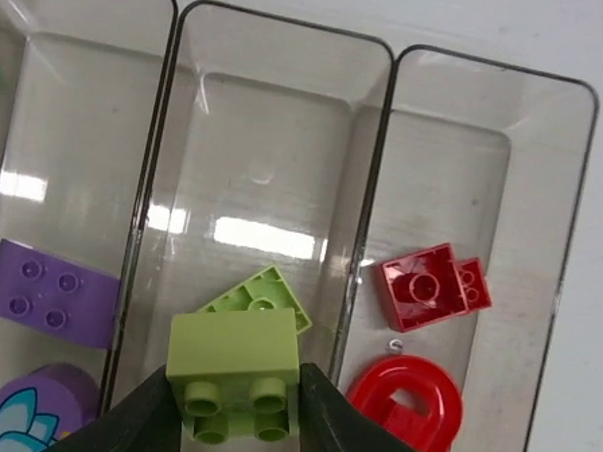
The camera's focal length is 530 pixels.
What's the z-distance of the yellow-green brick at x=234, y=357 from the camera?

5.1 inches

